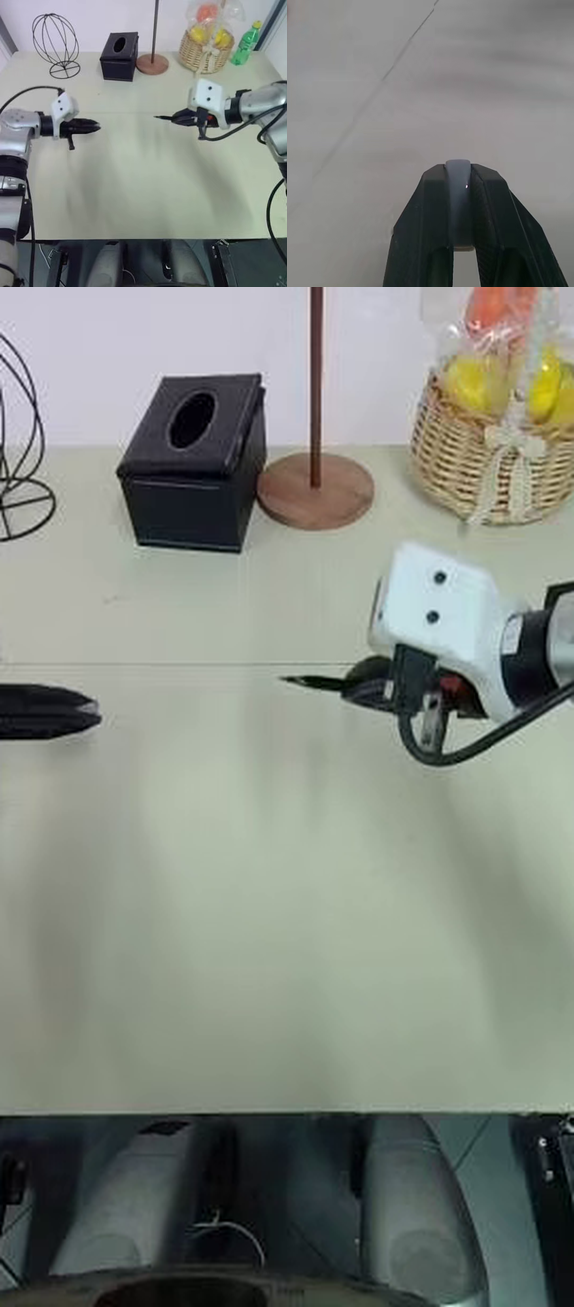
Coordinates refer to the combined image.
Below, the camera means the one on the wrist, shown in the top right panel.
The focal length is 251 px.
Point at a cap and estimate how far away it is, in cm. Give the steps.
Pixel: (459, 203)
Edge pixels: (457, 159), (461, 251)
Apparent size = sqrt((461 - 457)**2 + (251 - 159)**2) = 92 px
True size ~ 3.1 cm
Depth = focal length * true size / apparent size = 251 * 3.1 / 92 = 8.5 cm
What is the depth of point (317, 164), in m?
0.198
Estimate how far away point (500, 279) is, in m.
0.063
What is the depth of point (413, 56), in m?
0.258
